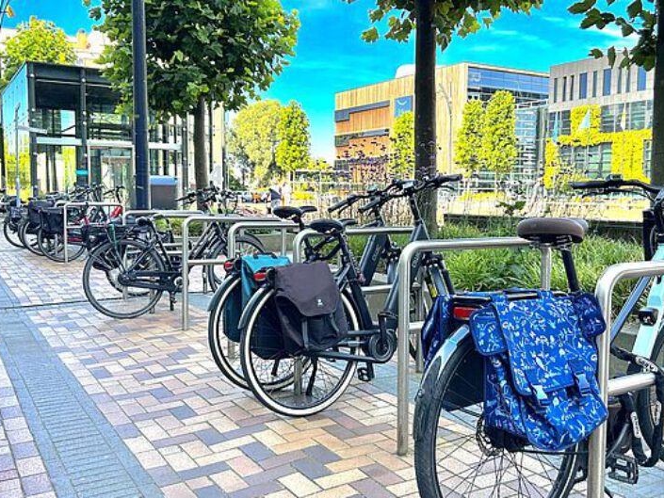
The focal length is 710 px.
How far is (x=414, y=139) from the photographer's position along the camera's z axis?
24.9 feet

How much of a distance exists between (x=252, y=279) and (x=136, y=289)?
3784mm

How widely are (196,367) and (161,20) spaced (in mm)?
8461

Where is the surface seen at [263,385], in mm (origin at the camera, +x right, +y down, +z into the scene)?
(-420, 838, 4356)

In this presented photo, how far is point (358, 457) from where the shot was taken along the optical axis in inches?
137

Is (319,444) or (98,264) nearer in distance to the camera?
(319,444)

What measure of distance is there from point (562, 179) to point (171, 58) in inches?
280

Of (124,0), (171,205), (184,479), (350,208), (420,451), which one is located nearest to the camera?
(420,451)

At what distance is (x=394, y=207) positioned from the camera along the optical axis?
924 centimetres

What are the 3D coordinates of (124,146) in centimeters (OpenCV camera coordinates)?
(-712, -353, 2468)

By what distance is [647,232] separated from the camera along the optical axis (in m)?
3.29

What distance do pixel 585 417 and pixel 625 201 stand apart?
1066 cm

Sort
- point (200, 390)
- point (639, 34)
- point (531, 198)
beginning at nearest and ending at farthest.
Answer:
point (200, 390)
point (639, 34)
point (531, 198)

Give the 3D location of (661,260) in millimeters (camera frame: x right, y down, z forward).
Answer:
(1293, 44, 2715)

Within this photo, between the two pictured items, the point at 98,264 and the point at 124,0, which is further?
the point at 124,0

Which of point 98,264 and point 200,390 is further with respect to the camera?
point 98,264

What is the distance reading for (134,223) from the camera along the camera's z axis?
24.7 ft

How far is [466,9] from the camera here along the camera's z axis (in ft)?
27.1

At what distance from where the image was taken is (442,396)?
2422mm

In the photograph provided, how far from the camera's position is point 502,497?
2.98 meters

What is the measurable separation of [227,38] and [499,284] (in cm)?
849

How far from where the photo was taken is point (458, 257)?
20.4 ft

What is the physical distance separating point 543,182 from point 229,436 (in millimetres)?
6472
